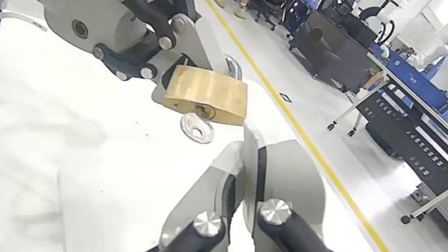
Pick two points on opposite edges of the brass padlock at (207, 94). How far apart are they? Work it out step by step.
Real size ≈ 2.9 cm
Edge pixels: (202, 117), (214, 71)
Size in the image = √((214 − 202)² + (117 − 71)²) = 48 px
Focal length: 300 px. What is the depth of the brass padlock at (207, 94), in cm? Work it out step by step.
Depth = focal length × real size ÷ size in the image = 300 × 2.9 ÷ 48 = 18.1 cm
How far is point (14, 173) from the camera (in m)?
0.262
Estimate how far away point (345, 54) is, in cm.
423.4
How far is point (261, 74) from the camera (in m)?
3.084
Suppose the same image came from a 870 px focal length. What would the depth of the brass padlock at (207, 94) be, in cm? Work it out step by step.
Depth = focal length × real size ÷ size in the image = 870 × 2.9 ÷ 48 = 52.6 cm
